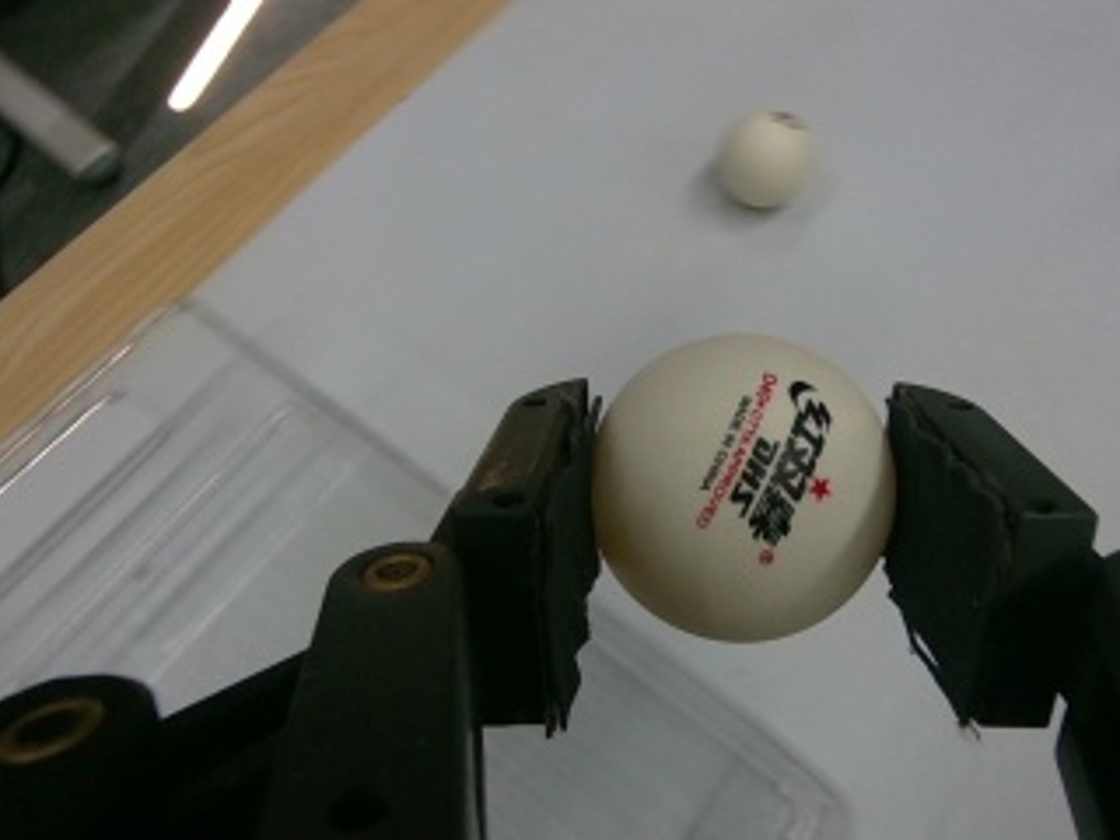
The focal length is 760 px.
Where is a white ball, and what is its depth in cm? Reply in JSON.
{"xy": [764, 166], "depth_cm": 31.0}
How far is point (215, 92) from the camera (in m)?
1.29
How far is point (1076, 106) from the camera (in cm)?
35.3
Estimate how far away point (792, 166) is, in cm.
31.3
